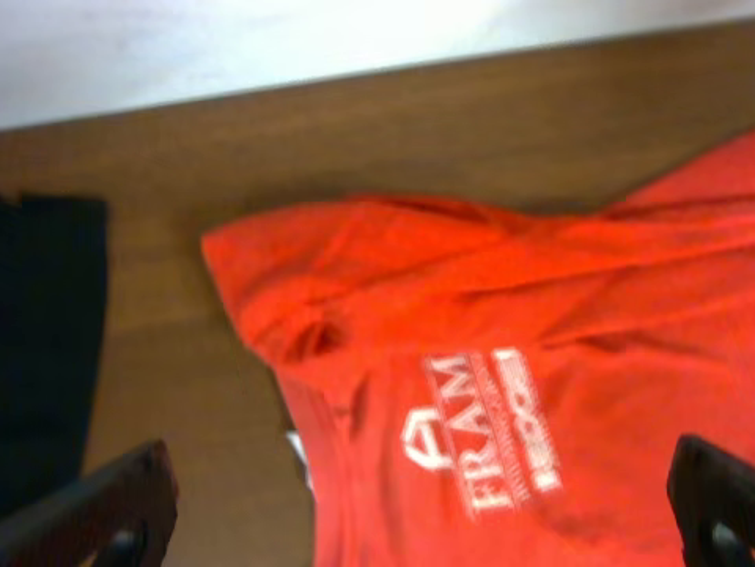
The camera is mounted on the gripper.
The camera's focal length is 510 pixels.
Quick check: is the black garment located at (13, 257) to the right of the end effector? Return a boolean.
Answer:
false
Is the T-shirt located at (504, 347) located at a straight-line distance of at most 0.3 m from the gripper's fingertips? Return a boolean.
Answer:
true
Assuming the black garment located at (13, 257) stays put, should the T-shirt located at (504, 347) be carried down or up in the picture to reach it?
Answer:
up
